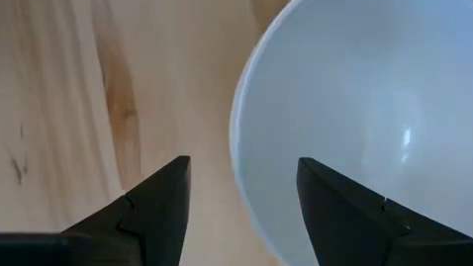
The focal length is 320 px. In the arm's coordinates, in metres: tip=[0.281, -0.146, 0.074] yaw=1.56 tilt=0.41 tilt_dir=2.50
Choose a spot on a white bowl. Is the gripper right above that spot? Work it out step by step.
White bowl: at (380, 91)
Spot straight below the gripper: (234, 164)
Offset right in the picture ~ 0.108 m
Offset up in the picture ~ 0.033 m
Picture right, in the arm's axes = (cos(yaw), sin(yaw)) = (cos(1.56), sin(1.56)) = (0.011, 1.000)
Picture up, in the arm's axes = (-sin(yaw), cos(yaw)) = (-1.000, 0.011)
Move = offset right * picture right + offset up * picture up = 0.108 * (0.011, 1.000) + 0.033 * (-1.000, 0.011) = (-0.032, 0.108) m
Target = tip + move = (0.281, -0.146) + (-0.032, 0.108) = (0.249, -0.038) m
Length of the move = sqrt((-0.032)**2 + 0.108**2) = 0.113 m
Lined up (within 0.02 m)? 0.113 >= 0.02, so no
